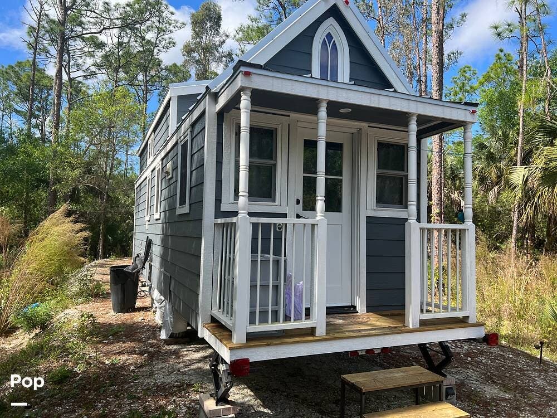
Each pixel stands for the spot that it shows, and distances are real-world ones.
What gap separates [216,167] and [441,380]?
111 inches

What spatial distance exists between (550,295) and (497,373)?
240 centimetres

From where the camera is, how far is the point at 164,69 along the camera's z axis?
81.9 feet

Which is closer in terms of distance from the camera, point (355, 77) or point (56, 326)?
point (355, 77)

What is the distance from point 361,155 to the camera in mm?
4590

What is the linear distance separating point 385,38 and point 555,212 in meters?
12.6

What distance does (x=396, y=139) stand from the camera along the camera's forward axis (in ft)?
15.6

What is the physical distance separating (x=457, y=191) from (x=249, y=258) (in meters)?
14.8

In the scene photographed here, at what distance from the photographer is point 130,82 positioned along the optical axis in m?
25.0

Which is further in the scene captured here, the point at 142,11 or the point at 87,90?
the point at 87,90

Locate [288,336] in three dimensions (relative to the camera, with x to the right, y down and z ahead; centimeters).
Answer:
(8, 106, 321)

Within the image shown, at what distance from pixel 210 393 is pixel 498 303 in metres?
5.57

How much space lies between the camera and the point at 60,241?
8.26 meters

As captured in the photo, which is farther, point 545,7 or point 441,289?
point 545,7

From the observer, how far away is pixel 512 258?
24.9ft

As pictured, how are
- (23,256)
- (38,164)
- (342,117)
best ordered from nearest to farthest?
(342,117) < (23,256) < (38,164)

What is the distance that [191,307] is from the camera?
4.07 m

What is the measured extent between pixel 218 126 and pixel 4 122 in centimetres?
3680

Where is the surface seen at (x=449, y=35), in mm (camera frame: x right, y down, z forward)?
(7772, -7848, 17438)

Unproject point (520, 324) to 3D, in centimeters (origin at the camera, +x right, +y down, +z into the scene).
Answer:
(396, 189, 629)

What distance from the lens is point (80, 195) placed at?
17.8 m

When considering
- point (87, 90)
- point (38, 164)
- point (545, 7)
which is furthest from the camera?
point (87, 90)

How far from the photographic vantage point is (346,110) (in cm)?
406
